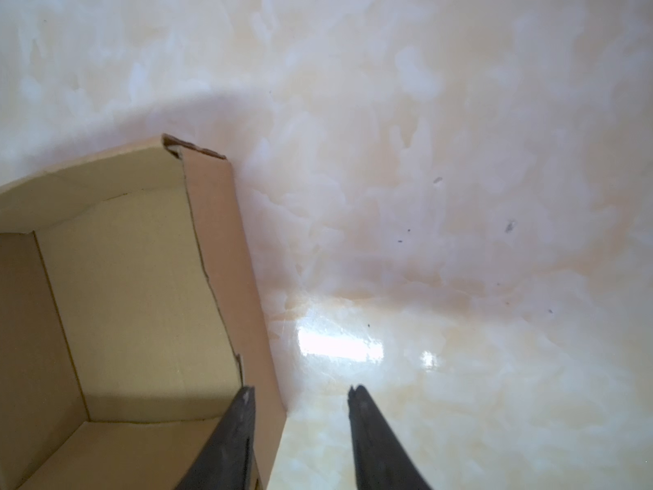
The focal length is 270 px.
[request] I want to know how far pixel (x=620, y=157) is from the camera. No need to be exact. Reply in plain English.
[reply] It's about 5 in away.
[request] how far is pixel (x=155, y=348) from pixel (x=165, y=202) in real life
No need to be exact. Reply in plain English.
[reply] Estimated: 3 in.
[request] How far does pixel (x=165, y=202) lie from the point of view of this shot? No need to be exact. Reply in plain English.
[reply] Around 6 in.
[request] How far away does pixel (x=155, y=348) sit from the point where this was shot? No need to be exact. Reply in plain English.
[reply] Pixel (x=155, y=348) sits about 7 in away.
